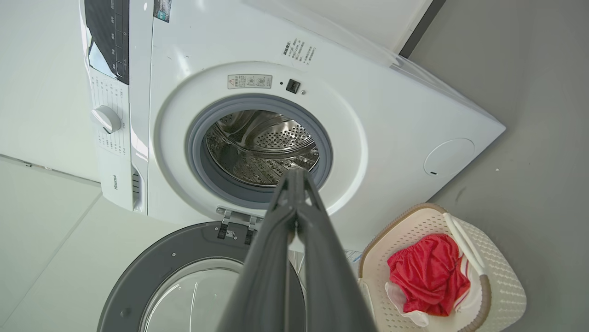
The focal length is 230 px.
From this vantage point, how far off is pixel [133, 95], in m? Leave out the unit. 0.427
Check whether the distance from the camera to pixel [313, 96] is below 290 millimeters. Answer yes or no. No
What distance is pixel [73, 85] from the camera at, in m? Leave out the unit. 0.996
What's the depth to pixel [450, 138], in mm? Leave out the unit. 485
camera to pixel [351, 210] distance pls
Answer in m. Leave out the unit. 0.632
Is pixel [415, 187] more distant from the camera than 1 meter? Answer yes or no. No
